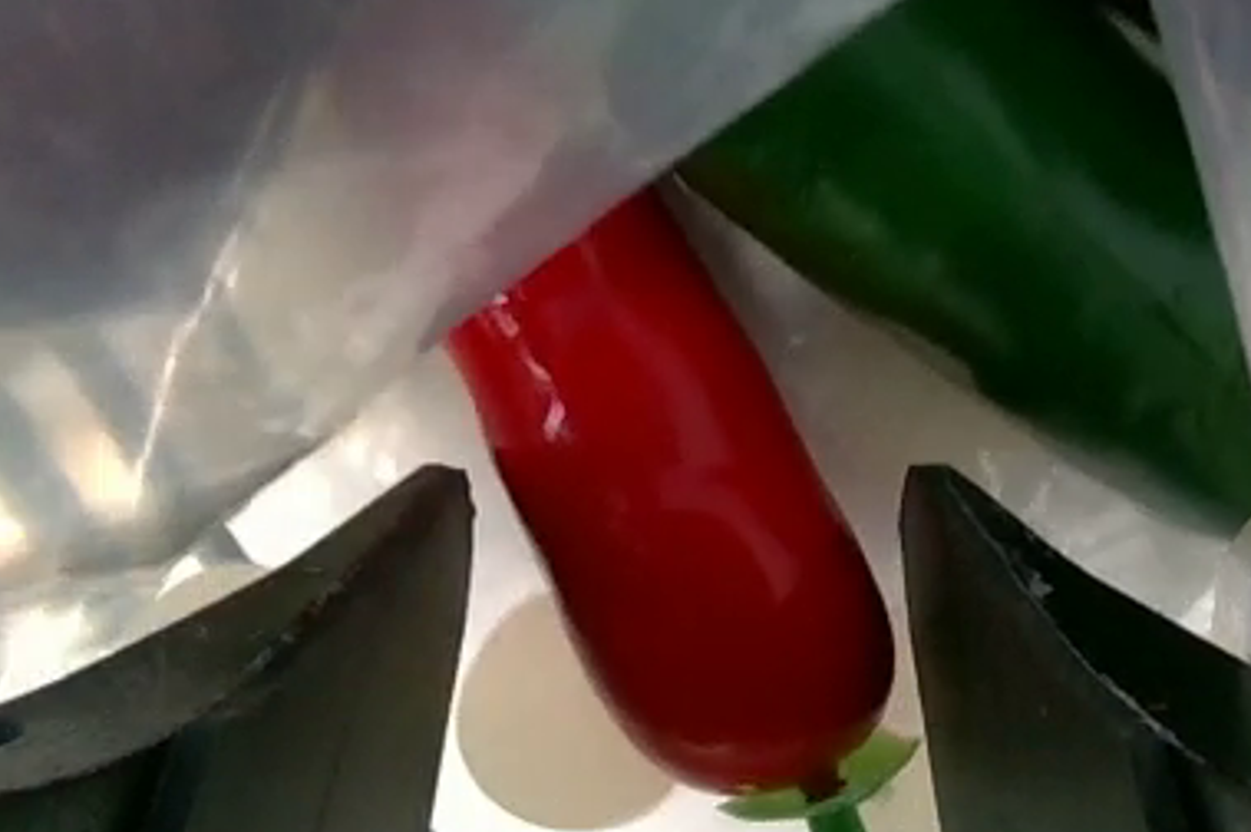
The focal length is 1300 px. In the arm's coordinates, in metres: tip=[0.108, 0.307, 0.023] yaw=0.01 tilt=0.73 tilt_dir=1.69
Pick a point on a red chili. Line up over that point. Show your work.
Red chili: pixel (724, 612)
Going straight down, the gripper lands at: (680, 487)
Offset right in the image ≈ 0.006 m
Offset up in the image ≈ -0.010 m
Image right, in the arm's axes = (cos(yaw), sin(yaw)) = (cos(0.01), sin(0.01)) = (1.000, 0.010)
Image up, in the arm's axes = (-sin(yaw), cos(yaw)) = (-0.010, 1.000)
Move = offset right * image right + offset up * image up = 0.006 * (1.000, 0.010) + (-0.010) * (-0.010, 1.000) = (0.006, -0.010) m
Target = tip + move = (0.108, 0.307) + (0.006, -0.010) = (0.114, 0.297) m
Length of the move = sqrt(0.006^2 + (-0.010)^2) = 0.012 m
Lined up before moving (within 0.02 m)? 0.012 < 0.02, so yes
